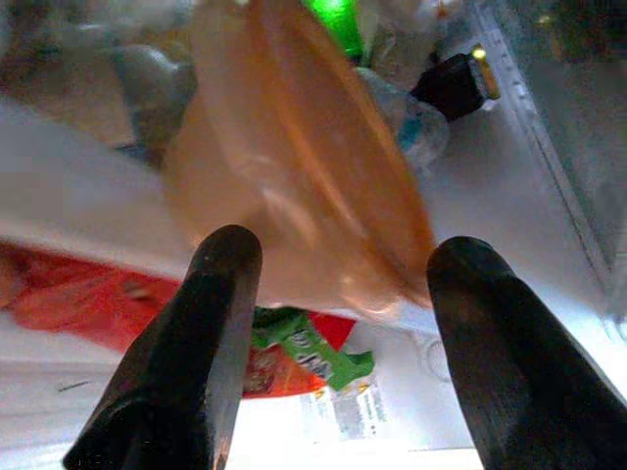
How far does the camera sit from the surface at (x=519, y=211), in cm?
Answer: 41.3 cm.
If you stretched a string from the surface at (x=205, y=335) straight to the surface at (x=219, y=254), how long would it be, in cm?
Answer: That's roughly 2.6 cm.
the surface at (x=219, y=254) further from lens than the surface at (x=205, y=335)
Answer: Yes
